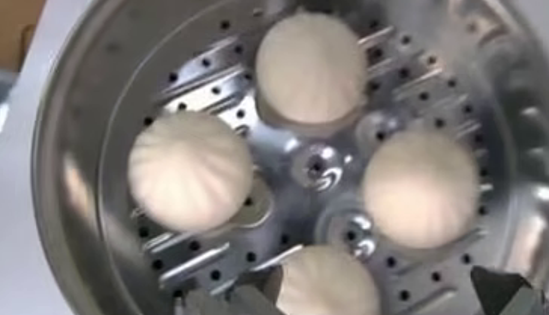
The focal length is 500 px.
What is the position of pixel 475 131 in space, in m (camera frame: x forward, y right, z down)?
(0.329, 0.139, -0.018)

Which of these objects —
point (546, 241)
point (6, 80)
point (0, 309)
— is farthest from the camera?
point (6, 80)

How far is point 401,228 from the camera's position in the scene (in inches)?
12.03

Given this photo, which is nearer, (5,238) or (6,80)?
(5,238)

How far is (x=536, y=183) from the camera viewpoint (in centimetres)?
28.3

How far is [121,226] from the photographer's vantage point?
1.074ft

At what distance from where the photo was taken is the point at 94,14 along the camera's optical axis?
0.295 metres

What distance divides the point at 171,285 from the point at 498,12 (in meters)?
0.259

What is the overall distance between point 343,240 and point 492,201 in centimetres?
10.3

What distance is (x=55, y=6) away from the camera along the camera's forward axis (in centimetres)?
55.3

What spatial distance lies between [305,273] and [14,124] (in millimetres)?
357

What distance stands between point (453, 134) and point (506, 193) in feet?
0.175

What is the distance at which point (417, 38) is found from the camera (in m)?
0.352

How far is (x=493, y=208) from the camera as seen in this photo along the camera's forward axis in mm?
315

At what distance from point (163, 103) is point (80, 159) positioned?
2.75 inches

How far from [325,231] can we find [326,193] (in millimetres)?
25

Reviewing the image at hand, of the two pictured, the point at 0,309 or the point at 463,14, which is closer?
the point at 463,14

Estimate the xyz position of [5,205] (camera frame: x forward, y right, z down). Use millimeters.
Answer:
(495, -240, 44)

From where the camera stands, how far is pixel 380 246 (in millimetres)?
319

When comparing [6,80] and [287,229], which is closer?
[287,229]

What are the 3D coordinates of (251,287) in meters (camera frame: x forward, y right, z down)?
(0.181, -0.008, 0.046)

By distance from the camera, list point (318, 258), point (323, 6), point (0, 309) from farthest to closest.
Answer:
point (0, 309) → point (323, 6) → point (318, 258)

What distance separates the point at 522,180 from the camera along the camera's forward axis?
299mm
